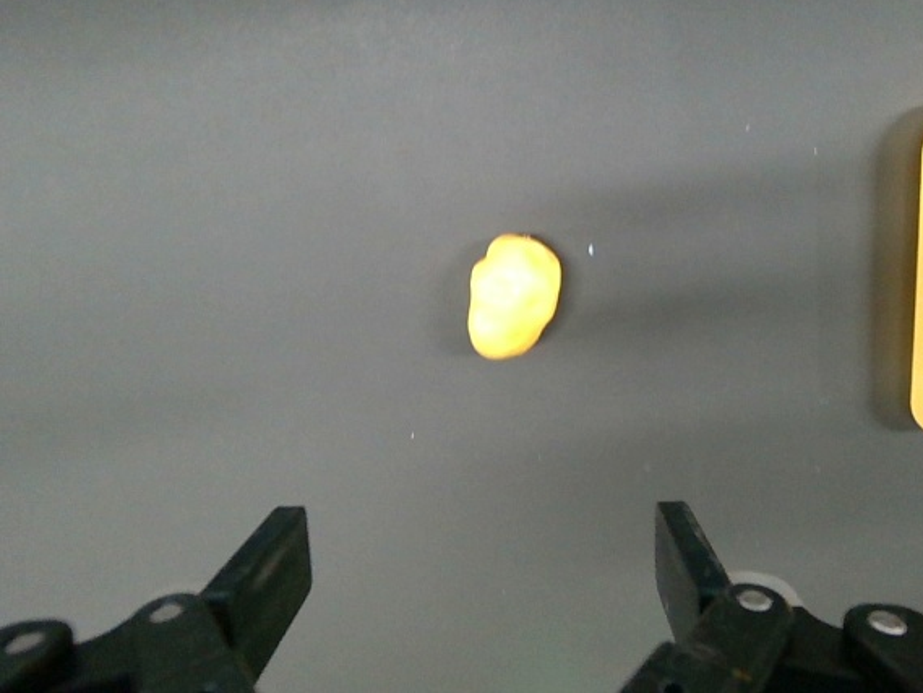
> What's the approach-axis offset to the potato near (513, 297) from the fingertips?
0.285 meters in the pointing direction.
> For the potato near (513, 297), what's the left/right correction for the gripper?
0.002 meters to the right, roughly.
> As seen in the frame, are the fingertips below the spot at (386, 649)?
No.
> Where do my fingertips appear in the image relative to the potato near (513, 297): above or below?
In the image, the fingertips are below the potato near (513, 297).
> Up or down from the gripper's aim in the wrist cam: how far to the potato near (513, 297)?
The potato near (513, 297) is 0.046 meters up.
